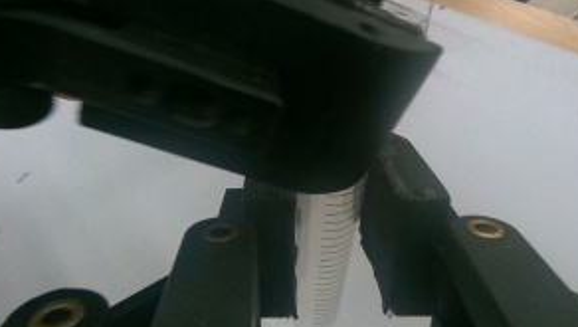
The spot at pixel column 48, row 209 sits 24.3 cm from the camera.
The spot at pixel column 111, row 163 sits 26.7 cm from the camera.
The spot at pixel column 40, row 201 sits 24.8 cm from the camera.
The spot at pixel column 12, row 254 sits 22.2 cm from the camera.
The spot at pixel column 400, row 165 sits 9.8 cm from the camera.
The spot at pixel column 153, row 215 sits 23.7 cm from the camera.
